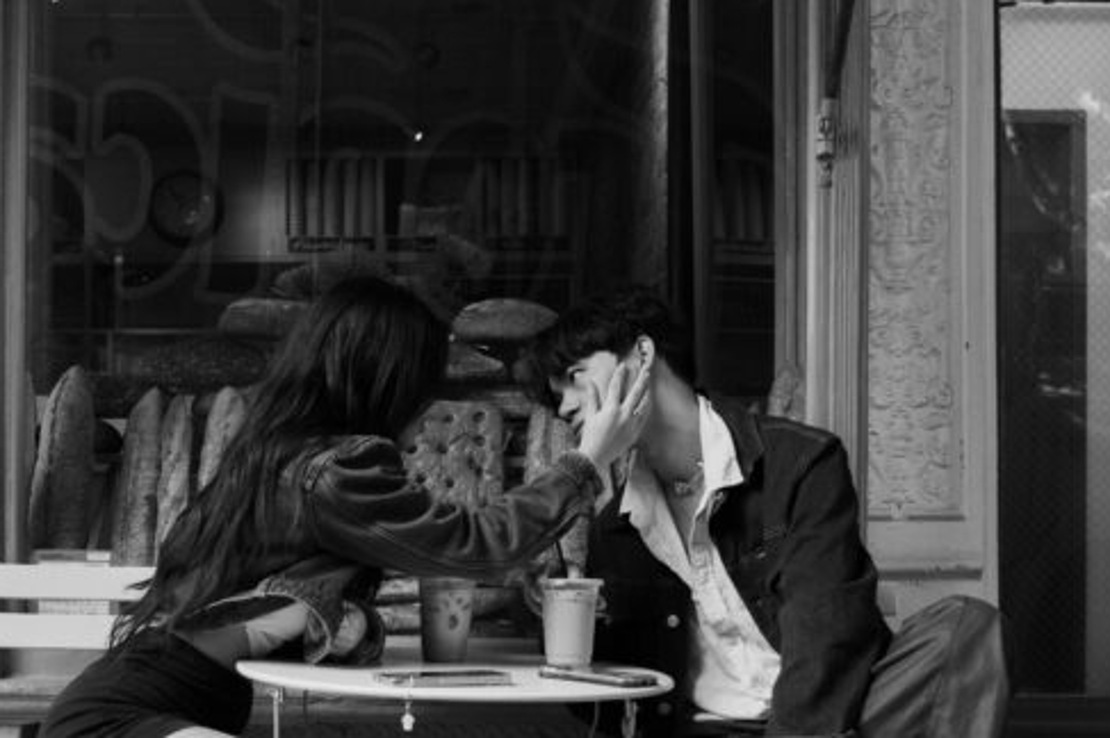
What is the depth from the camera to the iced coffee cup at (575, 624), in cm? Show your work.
Edges: (572, 575), (572, 672)
Actual size parallel to the image plane: about 17.5 cm
Size in pixels = 672 - 575 = 97 px
Focal length: about 1730 px
Depth = focal length * actual size / size in pixels = 1730 * 17.5 / 97 = 312.1 cm
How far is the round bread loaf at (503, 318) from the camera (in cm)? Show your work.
Edges: (453, 321), (556, 320)
Actual size parallel to the image plane: about 30.4 cm
Size in pixels = sqrt((556 - 453)^2 + (321 - 320)^2) = 103 px
Depth = focal length * actual size / size in pixels = 1730 * 30.4 / 103 = 510.6 cm
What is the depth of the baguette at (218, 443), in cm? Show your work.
Edges: (234, 389), (197, 492)
Actual size parallel to the image plane: about 29.8 cm
Size in pixels = sqrt((234 - 197)^2 + (492 - 389)^2) = 109 px
Depth = focal length * actual size / size in pixels = 1730 * 29.8 / 109 = 473.0 cm
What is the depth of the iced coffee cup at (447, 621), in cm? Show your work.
Edges: (446, 578), (446, 663)
Actual size parallel to the image plane: about 16.0 cm
Size in pixels = 663 - 578 = 85 px
Depth = focal length * actual size / size in pixels = 1730 * 16.0 / 85 = 325.6 cm
